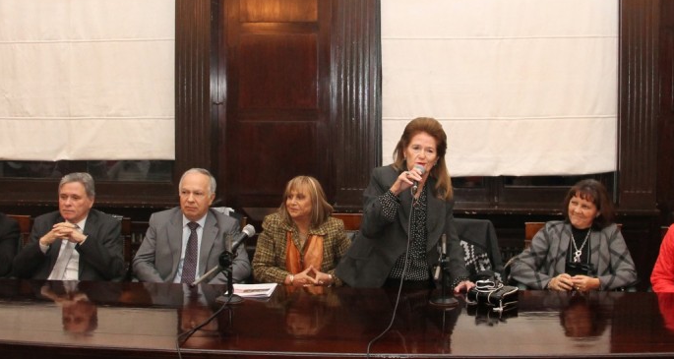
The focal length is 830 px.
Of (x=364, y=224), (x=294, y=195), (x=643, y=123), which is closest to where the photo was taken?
(x=364, y=224)

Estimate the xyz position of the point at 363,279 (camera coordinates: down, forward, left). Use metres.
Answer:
(0.43, 3.59, -0.11)

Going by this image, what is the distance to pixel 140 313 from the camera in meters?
3.00

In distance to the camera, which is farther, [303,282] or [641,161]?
[641,161]

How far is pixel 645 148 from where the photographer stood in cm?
527

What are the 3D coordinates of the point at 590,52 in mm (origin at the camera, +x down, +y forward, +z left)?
(-808, 5294, -1616)

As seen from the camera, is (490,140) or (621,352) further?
(490,140)

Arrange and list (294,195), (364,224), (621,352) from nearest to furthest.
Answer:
(621,352)
(364,224)
(294,195)

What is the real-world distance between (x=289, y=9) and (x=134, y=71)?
1.14 metres

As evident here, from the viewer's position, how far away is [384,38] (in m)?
5.38

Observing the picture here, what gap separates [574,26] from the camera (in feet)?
17.3

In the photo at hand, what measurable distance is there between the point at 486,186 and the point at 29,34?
131 inches

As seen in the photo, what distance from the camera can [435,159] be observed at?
11.8 ft

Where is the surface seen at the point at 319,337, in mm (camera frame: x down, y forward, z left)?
(506, 2651, 57)

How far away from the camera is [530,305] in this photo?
3133mm

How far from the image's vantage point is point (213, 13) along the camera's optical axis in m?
5.57

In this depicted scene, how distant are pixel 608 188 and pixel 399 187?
104 inches

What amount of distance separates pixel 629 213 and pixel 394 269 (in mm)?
2254

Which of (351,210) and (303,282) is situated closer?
(303,282)

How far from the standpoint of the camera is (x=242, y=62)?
5.65 m

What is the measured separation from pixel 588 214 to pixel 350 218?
1227 millimetres

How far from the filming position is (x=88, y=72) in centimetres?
571

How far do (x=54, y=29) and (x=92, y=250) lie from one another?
2.36 meters
